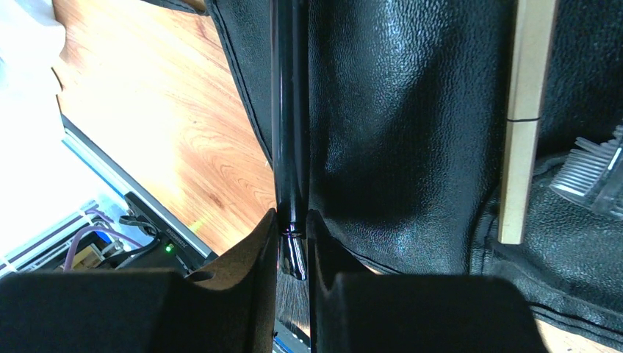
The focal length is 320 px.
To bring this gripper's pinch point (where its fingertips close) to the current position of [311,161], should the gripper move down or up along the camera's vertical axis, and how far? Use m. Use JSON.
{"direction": "up", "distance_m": 0.025}

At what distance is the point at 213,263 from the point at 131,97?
204mm

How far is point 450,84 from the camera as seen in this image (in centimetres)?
8.4

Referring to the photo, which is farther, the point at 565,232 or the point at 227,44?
the point at 227,44

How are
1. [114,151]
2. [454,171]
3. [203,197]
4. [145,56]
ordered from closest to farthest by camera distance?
[454,171] → [145,56] → [203,197] → [114,151]

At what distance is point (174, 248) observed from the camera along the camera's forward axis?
1.299 feet

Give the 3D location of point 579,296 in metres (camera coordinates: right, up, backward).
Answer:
(0.086, -0.038, -0.099)

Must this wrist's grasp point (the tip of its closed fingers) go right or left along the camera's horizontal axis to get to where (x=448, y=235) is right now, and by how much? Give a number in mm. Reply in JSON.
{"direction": "right", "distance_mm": 58}

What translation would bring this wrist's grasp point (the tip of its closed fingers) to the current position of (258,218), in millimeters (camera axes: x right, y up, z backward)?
(-29, -11, -73)

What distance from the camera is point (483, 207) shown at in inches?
3.94

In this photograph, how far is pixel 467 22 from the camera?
0.073 metres

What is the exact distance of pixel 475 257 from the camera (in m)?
0.114

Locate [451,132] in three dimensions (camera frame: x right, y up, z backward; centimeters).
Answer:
(4.2, 1.2, -9.2)

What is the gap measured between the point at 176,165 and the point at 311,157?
16.6cm

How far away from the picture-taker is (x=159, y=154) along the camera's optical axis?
0.891 ft

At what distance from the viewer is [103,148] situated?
378 mm

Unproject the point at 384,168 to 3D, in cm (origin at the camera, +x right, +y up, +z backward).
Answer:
(2.8, 0.2, -11.6)

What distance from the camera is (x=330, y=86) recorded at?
0.110m

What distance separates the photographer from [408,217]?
4.87 inches

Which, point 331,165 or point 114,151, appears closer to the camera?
point 331,165

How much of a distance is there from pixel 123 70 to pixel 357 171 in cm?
18.6

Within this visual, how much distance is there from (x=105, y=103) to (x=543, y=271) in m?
0.328

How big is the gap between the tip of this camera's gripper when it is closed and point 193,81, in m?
0.092

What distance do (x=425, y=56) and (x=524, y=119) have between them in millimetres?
29

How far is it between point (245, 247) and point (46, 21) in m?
0.244

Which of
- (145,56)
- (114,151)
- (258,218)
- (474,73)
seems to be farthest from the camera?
(114,151)

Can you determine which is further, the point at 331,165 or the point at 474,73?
the point at 331,165
